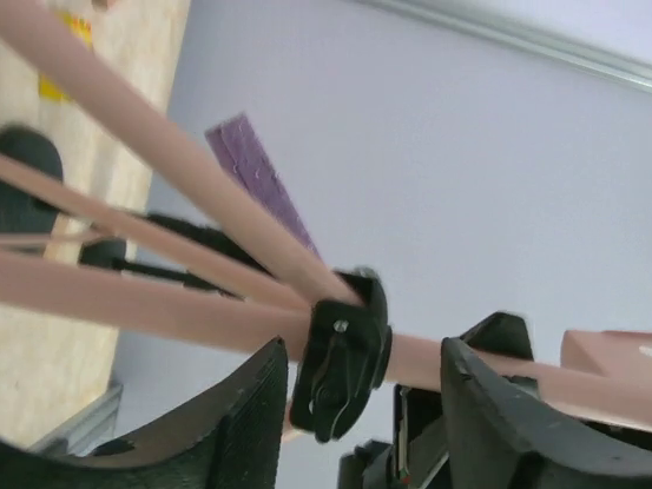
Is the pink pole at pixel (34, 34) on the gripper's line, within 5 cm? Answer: No
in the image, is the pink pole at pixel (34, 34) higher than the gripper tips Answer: Yes
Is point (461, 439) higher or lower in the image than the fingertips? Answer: Lower
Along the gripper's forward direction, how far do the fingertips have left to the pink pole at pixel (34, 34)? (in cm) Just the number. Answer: 5
